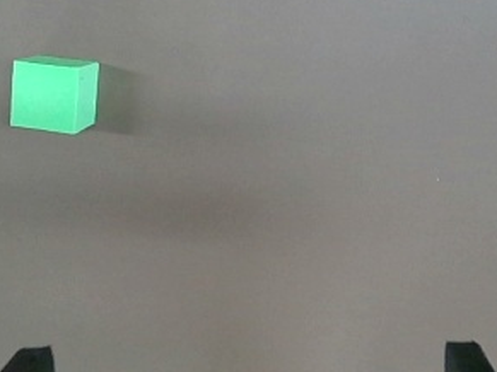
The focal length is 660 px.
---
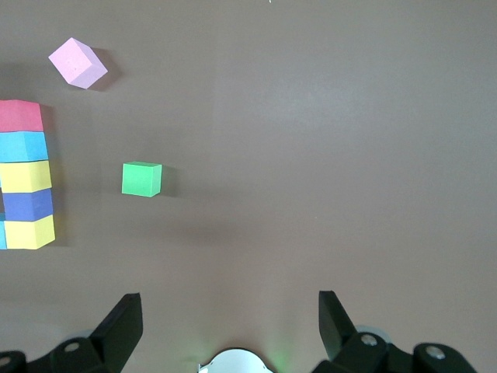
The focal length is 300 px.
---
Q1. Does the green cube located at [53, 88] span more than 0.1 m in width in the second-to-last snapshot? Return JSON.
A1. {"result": false}

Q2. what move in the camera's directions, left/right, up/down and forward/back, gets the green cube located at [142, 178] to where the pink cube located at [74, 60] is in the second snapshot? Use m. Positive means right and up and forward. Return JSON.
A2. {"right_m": -0.115, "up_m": 0.220, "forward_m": -0.036}

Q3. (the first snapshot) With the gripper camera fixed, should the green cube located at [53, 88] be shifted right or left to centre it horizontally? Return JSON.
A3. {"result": "right"}

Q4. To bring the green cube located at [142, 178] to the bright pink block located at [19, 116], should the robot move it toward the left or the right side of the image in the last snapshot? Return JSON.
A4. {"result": "left"}

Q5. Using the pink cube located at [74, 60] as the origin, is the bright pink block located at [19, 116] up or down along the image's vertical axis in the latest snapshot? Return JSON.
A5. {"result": "down"}

